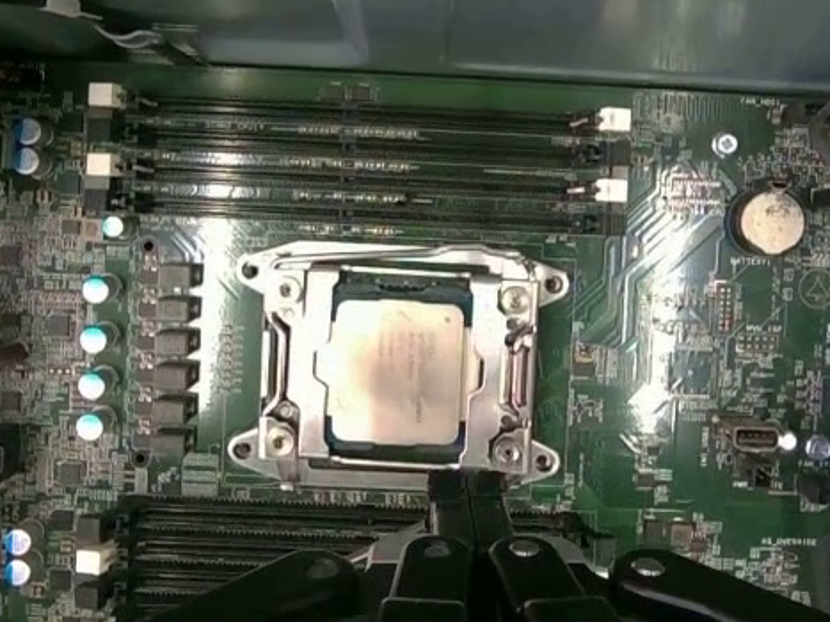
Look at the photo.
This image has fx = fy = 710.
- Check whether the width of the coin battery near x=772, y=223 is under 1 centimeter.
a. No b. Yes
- a
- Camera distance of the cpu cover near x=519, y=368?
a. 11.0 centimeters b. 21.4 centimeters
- b
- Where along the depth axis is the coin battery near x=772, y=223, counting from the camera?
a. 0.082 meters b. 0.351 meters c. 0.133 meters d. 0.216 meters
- d
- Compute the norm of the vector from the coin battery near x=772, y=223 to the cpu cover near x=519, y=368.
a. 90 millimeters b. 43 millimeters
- a
